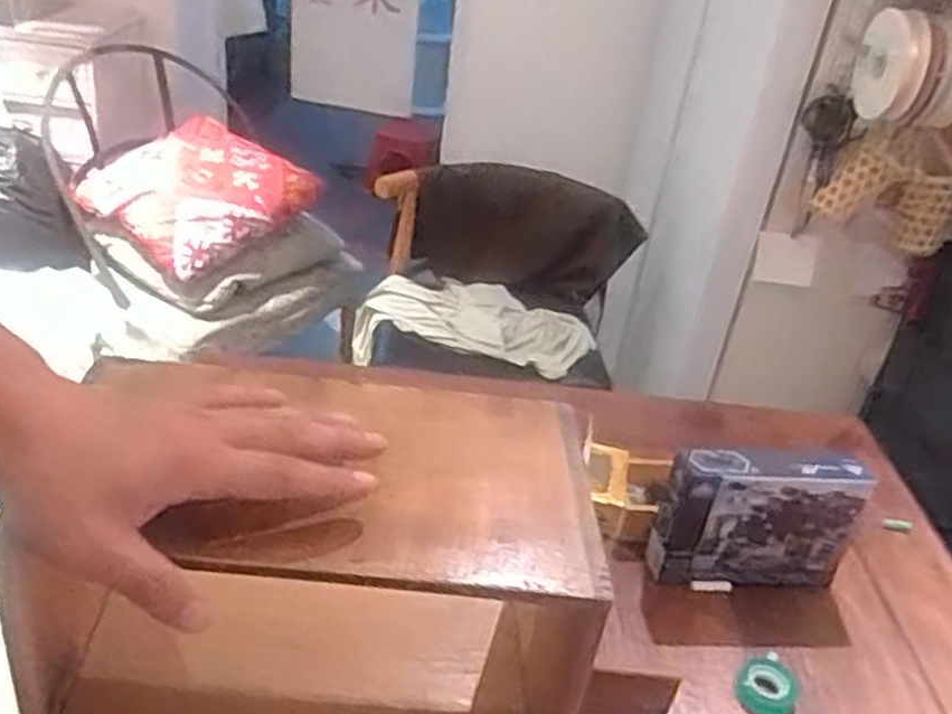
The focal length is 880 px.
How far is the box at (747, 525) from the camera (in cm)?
88.4
